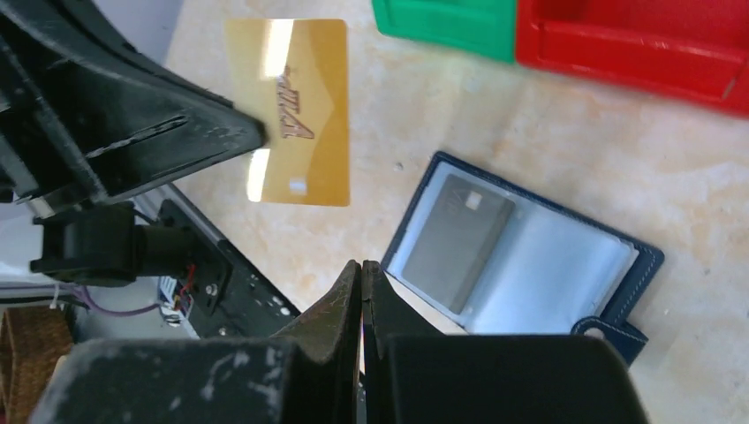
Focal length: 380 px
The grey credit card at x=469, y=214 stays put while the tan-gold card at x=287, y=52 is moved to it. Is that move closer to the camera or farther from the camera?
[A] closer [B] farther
[B]
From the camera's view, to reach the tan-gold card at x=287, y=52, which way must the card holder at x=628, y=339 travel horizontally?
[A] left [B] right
[A]
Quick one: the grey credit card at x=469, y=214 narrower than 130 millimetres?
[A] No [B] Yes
[B]
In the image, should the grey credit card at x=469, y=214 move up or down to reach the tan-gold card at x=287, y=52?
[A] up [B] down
[A]
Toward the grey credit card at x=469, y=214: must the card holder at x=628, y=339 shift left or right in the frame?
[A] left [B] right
[A]
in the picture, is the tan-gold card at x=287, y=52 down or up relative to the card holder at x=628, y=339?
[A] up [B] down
[A]
